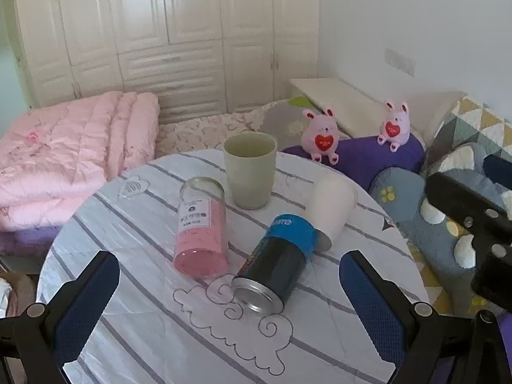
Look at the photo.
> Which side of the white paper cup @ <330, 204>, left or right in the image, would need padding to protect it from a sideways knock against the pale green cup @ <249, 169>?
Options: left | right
left
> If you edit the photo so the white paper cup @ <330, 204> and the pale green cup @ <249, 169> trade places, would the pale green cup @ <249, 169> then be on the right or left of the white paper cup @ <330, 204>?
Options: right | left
right
